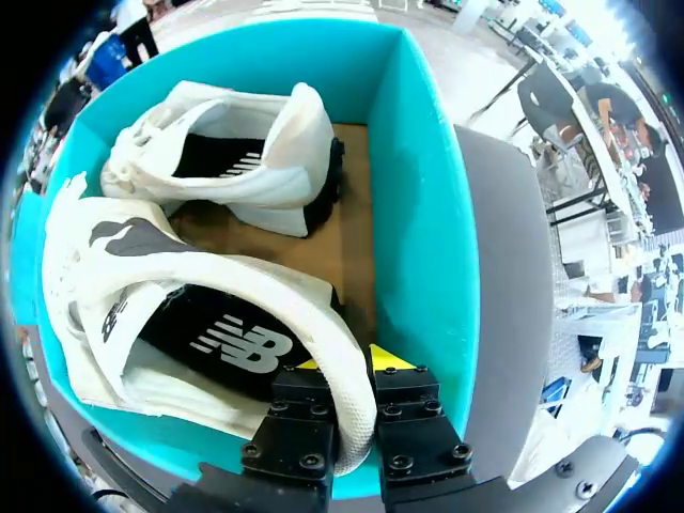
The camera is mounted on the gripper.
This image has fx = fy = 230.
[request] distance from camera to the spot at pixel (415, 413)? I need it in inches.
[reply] Approximately 2.6 inches
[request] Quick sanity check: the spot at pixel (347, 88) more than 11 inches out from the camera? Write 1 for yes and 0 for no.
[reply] 0
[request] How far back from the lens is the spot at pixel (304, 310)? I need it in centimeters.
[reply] Approximately 7.5 centimeters
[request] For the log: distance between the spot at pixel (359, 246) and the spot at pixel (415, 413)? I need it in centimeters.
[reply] Approximately 16.5 centimeters
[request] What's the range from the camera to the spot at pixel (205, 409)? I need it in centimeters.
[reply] Approximately 8.6 centimeters
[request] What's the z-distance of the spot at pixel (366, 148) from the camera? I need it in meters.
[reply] Approximately 0.226 meters
